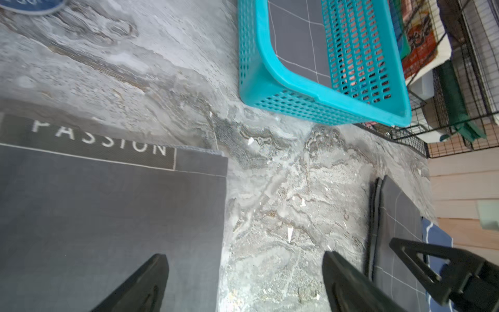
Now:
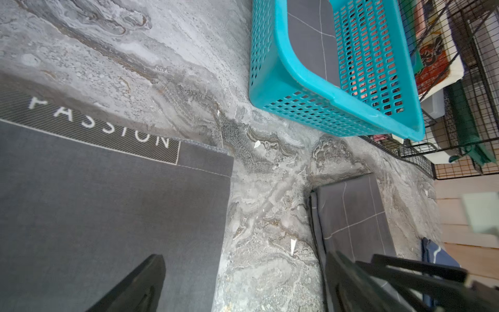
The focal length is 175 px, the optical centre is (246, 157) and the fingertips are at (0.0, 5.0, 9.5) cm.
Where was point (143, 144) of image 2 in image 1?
[141, 153]
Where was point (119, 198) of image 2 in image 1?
[124, 206]
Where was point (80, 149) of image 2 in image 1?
[84, 164]
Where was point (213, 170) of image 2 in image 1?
[209, 172]
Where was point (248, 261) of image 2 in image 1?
[248, 251]
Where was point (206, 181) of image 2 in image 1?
[203, 183]
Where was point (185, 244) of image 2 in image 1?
[189, 242]
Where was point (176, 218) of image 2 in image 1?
[178, 219]
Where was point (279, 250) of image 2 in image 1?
[277, 238]
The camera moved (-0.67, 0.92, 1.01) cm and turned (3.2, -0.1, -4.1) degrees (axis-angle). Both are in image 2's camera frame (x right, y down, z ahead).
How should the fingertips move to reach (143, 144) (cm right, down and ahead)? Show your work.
Same point in image 1: (141, 153)
Lens distortion: small
Without the rotation = (141, 153) rotated by (-3.2, 0.1, 4.1) degrees = (142, 155)
Disparity in y = 155 − 144 = 11 px
Pixels from centre = 155 − 157 = -2 px
Depth = (focal length × move down − pixels from centre × move ahead) ÷ disparity = (175 × 0.92 − (-2) × 1.01) ÷ 11 = (161 − (-2.02)) ÷ 11 = 163.02 ÷ 11 = 14.8 cm
Right of the camera = (x − centre x) × depth ÷ focal length = (143 − 246) × 14.8 ÷ 175 = -8.7 cm
Down from the camera = (y − centre y) × depth ÷ focal length = (144 − 157) × 14.8 ÷ 175 = -1.1 cm
From the fingertips = (right, down, depth) − fingertips = (-8.7, -1.1, 14.8) − (0.0, 5.0, 9.5) = (-8.7, -6.1, 5.3) cm
Between the fingers? no
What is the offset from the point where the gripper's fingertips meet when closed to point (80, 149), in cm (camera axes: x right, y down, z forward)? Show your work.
Same point in image 1: (84, 164)
Lens distortion: small
Without the rotation = (84, 164) rotated by (-3.2, 0.1, 4.1) degrees = (84, 162)
Disparity in y = 162 − 149 = 13 px
Pixels from centre = 162 − 157 = 5 px
Depth = (focal length × move down − pixels from centre × move ahead) ÷ disparity = (175 × 0.92 − 5 × 1.01) ÷ 13 = (161 − 5.05) ÷ 13 = 155.95 ÷ 13 = 12.0 cm
Right of the camera = (x − centre x) × depth ÷ focal length = (80 − 246) × 12.0 ÷ 175 = -11.4 cm
Down from the camera = (y − centre y) × depth ÷ focal length = (149 − 157) × 12.0 ÷ 175 = -0.5 cm
From the fingertips = (right, down, depth) − fingertips = (-11.4, -0.5, 12.0) − (0.0, 5.0, 9.5) = (-11.4, -5.5, 2.5) cm
Between the fingers? no
